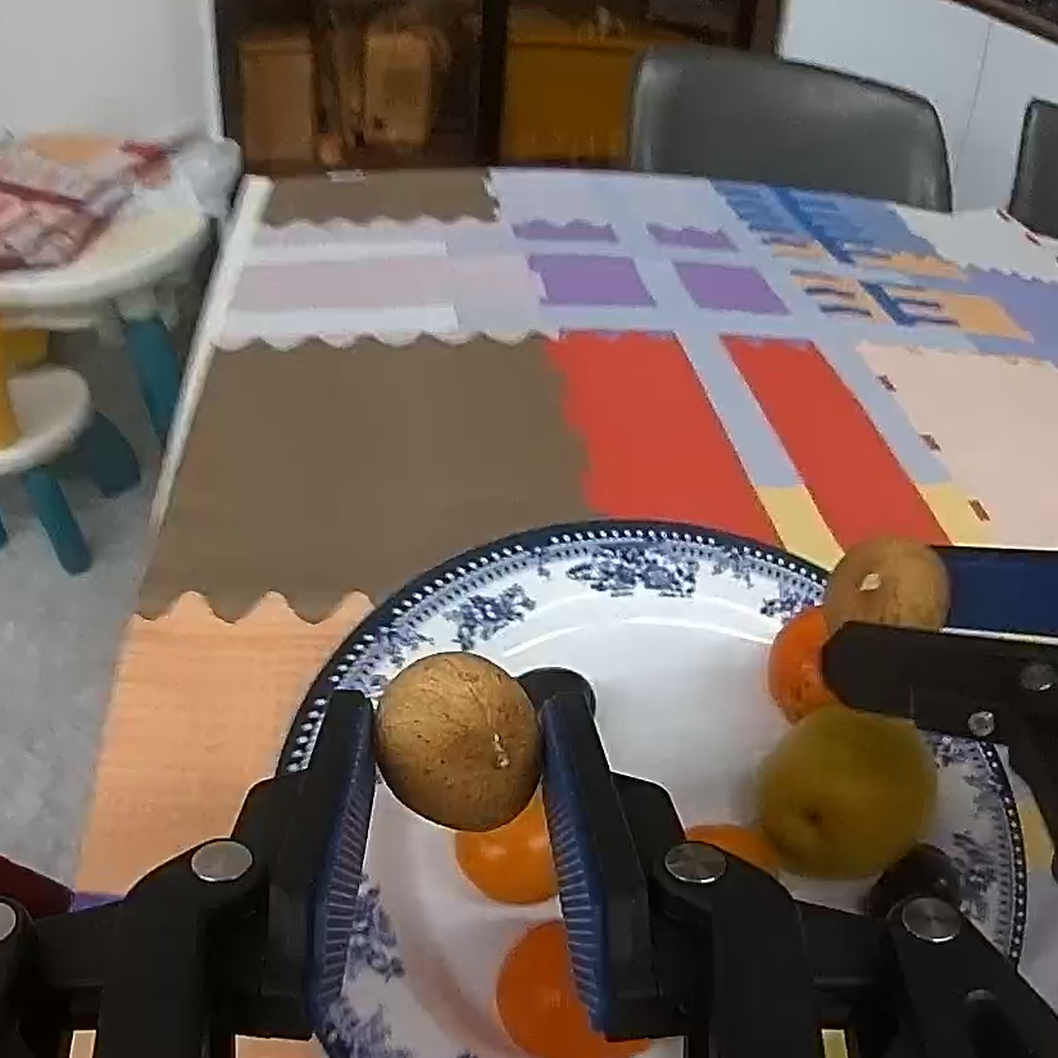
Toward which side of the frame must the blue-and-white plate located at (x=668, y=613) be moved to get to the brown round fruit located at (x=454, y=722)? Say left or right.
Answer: Left.
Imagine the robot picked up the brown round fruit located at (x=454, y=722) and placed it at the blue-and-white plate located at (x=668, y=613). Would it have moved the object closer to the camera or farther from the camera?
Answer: Farther.
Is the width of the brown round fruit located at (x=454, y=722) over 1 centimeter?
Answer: Yes.
